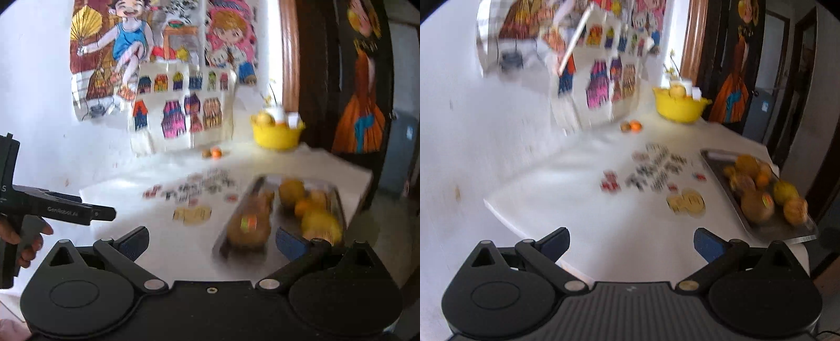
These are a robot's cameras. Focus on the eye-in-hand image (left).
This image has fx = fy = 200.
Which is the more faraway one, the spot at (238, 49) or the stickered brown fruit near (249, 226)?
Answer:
The spot at (238, 49).
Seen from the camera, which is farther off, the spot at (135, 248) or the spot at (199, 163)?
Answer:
The spot at (199, 163).
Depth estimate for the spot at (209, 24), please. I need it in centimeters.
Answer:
47.8 cm.
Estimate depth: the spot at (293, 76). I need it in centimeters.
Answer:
63.7 cm.
